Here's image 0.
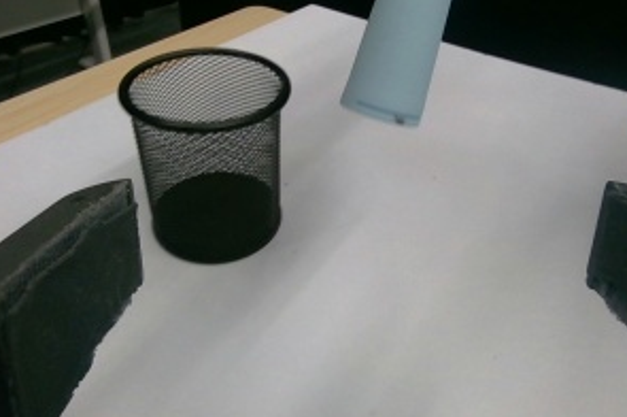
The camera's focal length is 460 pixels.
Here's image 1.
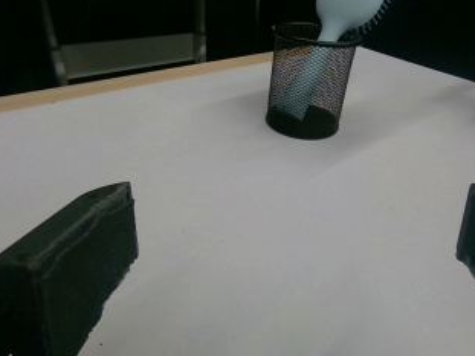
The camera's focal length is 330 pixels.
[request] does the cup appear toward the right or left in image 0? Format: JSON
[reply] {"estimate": "left"}
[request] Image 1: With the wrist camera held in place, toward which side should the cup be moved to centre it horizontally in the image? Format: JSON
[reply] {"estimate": "left"}
